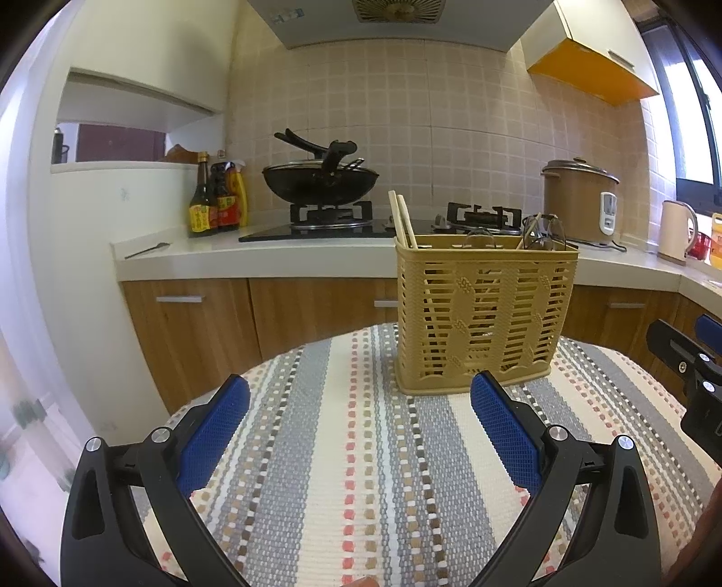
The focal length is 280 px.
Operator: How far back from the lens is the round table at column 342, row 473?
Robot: Around 17.8cm.
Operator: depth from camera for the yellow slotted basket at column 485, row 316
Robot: Around 22.6cm.
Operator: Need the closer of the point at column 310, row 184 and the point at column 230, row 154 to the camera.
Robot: The point at column 310, row 184.
